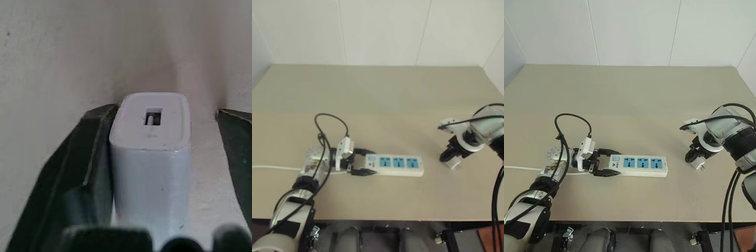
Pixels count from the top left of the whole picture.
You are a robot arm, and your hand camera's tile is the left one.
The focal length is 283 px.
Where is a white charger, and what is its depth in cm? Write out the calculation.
Position in the image: (151, 144)
Endpoints: (113, 170), (190, 170)
Span in the image = 190 - 113 = 77 px
True span: about 2.2 cm
Depth = focal length * true span / span in the image = 283 * 2.2 / 77 = 8.1 cm
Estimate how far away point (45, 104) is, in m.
0.110
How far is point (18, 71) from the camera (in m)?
0.106
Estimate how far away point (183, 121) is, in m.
0.086
